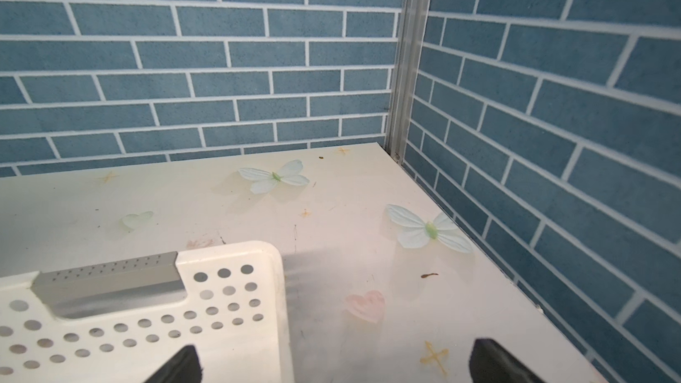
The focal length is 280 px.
**Question:** What horizontal-and-vertical displacement aligns the gripper with the basket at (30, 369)?
**Answer:** 21.0cm left and 10.0cm down

**Question:** How much reach is still needed along the approach axis to get level with the basket?
**Answer:** 5.8cm

